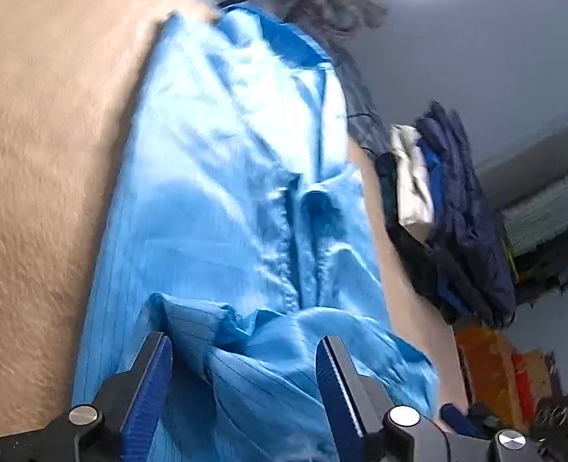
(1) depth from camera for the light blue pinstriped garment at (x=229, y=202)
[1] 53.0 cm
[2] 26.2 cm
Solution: 2
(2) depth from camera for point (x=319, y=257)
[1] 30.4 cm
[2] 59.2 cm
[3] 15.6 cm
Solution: 1
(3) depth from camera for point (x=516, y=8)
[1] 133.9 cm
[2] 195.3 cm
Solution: 1
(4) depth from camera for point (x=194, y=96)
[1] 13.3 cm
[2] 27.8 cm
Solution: 2
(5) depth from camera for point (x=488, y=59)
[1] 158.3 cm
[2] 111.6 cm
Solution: 1
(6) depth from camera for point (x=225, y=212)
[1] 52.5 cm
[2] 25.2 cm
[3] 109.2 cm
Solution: 2
